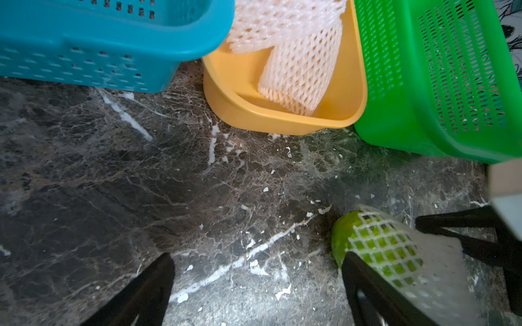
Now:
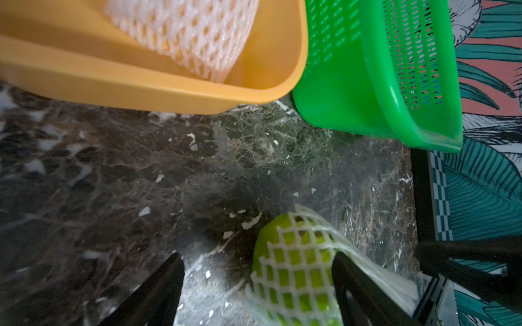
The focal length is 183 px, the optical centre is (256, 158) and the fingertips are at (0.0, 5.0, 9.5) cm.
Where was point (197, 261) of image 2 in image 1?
[292, 226]
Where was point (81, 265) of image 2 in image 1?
[240, 211]
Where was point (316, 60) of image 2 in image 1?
[373, 97]
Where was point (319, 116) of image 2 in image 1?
[376, 138]
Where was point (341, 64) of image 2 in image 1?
[392, 101]
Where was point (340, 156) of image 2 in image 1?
[396, 171]
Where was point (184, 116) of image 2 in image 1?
[284, 136]
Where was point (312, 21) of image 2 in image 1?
[368, 72]
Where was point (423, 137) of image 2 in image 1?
[465, 150]
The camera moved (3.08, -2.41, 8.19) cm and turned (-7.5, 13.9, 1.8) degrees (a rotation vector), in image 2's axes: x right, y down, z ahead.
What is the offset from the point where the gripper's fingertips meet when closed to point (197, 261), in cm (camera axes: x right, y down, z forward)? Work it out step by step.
Same point in image 1: (292, 226)
Lens distortion: small
Corrected for the turn = (292, 226) rotated by (7.5, -13.9, -1.8) degrees = (248, 198)
Parallax in y = 198 − 261 = -63 px
Pixels from centre = 198 − 158 = 40 px
Depth = (focal length × move down − pixels from centre × move ahead) ÷ parallax = (183 × (-2.41) − 40 × 8.19) ÷ (-63) = (-441.03 − 327.6) ÷ (-63) = -768.63 ÷ (-63) = 12.2 cm
Right of the camera ≈ -3.9 cm
Down from the camera ≈ 6.4 cm
Offset = (right, down, depth) − fingertips = (-3.9, 6.4, 12.2) − (0.0, 5.0, 9.5) = (-3.9, 1.4, 2.7) cm
Between the fingers? no
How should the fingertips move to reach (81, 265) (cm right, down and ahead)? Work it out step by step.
Same point in image 1: (240, 211)
Lens distortion: small
Corrected for the turn = (240, 211) rotated by (7.5, -13.9, -1.8) degrees = (196, 189)
Parallax in x = 196 − 81 = 115 px
Pixels from centre = 196 − 256 = -60 px
Depth = (focal length × move right − pixels from centre × move ahead) ÷ parallax = (183 × 3.08 − (-60) × 8.19) ÷ 115 = (563.64 − (-491.4)) ÷ 115 = 1055.04 ÷ 115 = 9.2 cm
Right of the camera ≈ -8.8 cm
Down from the camera ≈ 5.1 cm
Offset = (right, down, depth) − fingertips = (-8.8, 5.1, 9.2) − (0.0, 5.0, 9.5) = (-8.8, 0.1, -0.3) cm
Between the fingers? no
